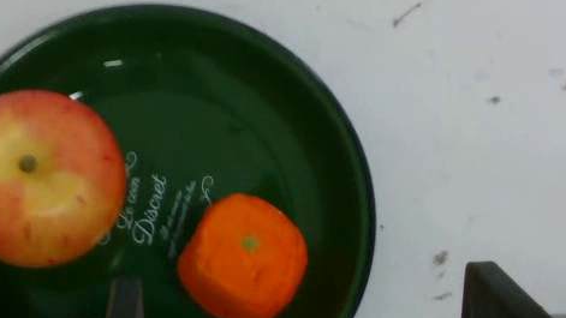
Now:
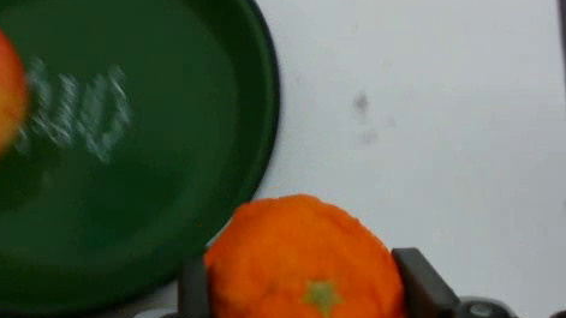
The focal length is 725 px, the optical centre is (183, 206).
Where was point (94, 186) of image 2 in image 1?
[167, 294]
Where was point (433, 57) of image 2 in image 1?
[520, 226]
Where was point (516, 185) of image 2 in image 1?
out of view
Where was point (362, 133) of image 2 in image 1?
[439, 290]
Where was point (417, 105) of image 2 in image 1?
hidden
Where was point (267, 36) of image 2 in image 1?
[369, 184]
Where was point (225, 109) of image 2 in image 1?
[310, 242]
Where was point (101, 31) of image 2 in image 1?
[199, 137]
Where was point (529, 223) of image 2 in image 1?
out of view
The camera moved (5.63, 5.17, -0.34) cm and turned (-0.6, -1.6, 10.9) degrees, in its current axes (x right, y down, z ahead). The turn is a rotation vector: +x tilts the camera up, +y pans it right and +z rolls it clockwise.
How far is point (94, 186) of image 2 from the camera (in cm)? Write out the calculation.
Same point in image 1: (167, 294)
Lens distortion: small
Corrected for the turn = (167, 294) rotated by (0.6, 1.6, -10.9) degrees = (203, 286)
Parallax in x = 203 - 94 = 109 px
Pixels from centre = 203 - 183 = 20 px
Depth = (focal length * move right - pixels from centre * move ahead) / parallax = (725 * 5.63 - 20 * (-0.34)) / 109 = (4081.75 - (-6.8)) / 109 = 4088.55 / 109 = 37.5 cm
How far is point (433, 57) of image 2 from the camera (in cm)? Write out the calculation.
Same point in image 1: (520, 226)
Lens distortion: small
Corrected for the turn = (520, 226) rotated by (0.6, 1.6, -10.9) degrees = (542, 152)
Parallax in x = 542 - 433 = 109 px
Pixels from centre = 542 - 183 = 359 px
Depth = (focal length * move right - pixels from centre * move ahead) / parallax = (725 * 5.63 - 359 * (-0.34)) / 109 = (4081.75 - (-122.06)) / 109 = 4203.81 / 109 = 38.6 cm
